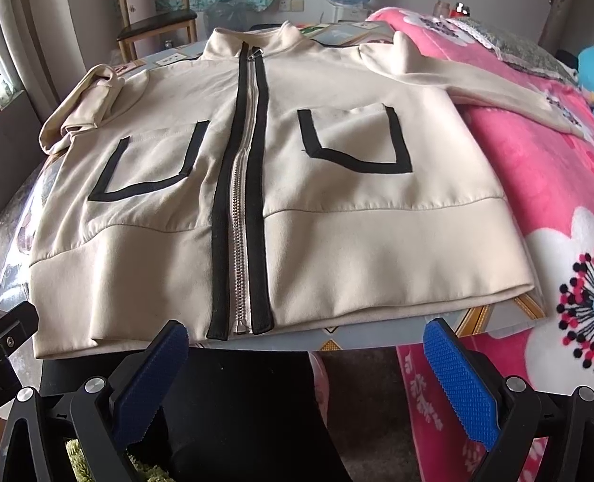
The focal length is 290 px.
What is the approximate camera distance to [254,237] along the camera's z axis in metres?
0.223

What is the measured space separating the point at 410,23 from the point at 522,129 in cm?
52.5

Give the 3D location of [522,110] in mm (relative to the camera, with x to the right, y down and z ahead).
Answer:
(376, -222, 344)

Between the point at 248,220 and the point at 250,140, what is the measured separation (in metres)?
0.111

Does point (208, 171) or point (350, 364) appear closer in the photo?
point (208, 171)

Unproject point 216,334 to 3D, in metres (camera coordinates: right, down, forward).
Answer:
(-0.055, 0.064, 0.187)

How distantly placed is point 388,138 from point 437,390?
444mm

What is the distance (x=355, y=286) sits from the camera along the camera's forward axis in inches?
8.06

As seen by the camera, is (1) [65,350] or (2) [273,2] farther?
(2) [273,2]

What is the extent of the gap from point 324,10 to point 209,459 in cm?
224.4

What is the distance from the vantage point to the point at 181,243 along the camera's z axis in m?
0.219

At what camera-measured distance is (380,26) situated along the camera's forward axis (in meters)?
0.575

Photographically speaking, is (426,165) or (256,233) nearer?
(256,233)

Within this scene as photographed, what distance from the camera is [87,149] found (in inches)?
11.80

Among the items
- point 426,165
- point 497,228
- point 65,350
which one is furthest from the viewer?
point 426,165

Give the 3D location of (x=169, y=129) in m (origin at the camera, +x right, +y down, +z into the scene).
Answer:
(-0.155, -0.135, 0.312)

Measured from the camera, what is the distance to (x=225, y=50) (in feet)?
1.458

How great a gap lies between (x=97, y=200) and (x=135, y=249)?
93mm

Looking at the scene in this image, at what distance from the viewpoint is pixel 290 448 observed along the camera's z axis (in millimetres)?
209

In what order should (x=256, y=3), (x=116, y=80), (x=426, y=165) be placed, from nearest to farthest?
(x=426, y=165), (x=116, y=80), (x=256, y=3)

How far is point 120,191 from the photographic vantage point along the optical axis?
0.812ft

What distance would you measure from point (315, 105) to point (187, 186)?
0.646ft

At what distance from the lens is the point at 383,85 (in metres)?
0.359
